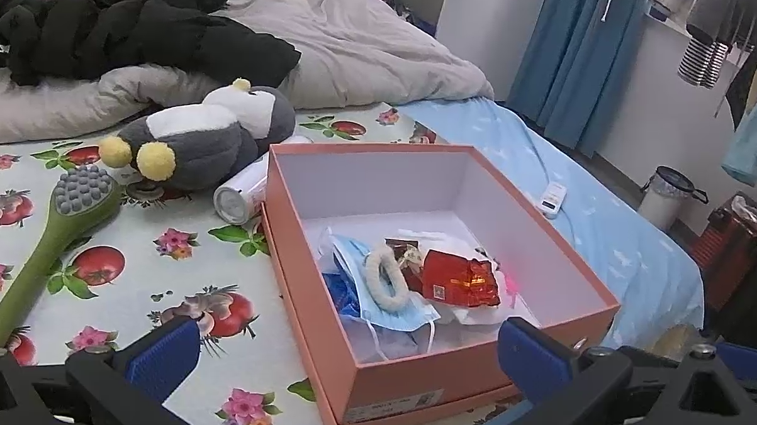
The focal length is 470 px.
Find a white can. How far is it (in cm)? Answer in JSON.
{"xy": [238, 193], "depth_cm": 60.0}
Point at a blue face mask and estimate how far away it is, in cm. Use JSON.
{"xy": [389, 314], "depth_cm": 46.4}
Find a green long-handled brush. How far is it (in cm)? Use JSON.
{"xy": [56, 231], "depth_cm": 50.1}
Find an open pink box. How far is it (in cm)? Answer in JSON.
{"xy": [484, 371], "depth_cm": 39.6}
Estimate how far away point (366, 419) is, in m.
0.381
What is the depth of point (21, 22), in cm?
65.1
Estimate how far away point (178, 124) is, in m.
0.610
